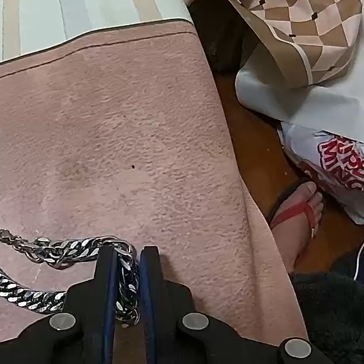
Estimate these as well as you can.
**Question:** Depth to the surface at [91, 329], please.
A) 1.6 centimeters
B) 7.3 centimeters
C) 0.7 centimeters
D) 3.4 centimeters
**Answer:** B)

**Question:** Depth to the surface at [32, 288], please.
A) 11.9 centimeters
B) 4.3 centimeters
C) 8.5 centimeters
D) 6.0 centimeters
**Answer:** A)

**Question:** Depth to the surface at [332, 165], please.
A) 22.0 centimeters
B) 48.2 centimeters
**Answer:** B)

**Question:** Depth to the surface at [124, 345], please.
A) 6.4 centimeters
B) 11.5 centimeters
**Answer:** B)

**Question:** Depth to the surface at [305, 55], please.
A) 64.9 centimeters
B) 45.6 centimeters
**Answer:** B)

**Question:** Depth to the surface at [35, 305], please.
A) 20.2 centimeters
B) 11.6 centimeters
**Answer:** B)

